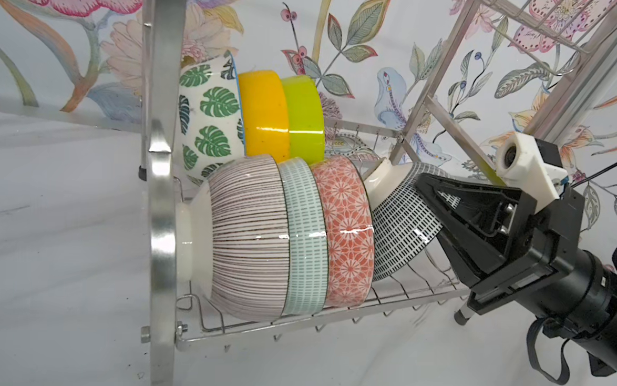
Can you estimate how far the spot at (351, 287) is from the spot at (306, 267)?
1) 41 mm 2) 23 mm 3) 13 mm 4) 72 mm
1
How far off is the spot at (89, 315) from whoever took this picture?
1) 76 mm 2) 301 mm 3) 151 mm
2
For the spot at (329, 100) and the spot at (89, 34), whose distance to the camera is larger?
1) the spot at (89, 34) 2) the spot at (329, 100)
2
Tell me the distance between the camera and the spot at (29, 26).
1) 952 mm 2) 441 mm
2
which is nearer, the spot at (185, 382) or the spot at (306, 267)
1) the spot at (185, 382) 2) the spot at (306, 267)
2
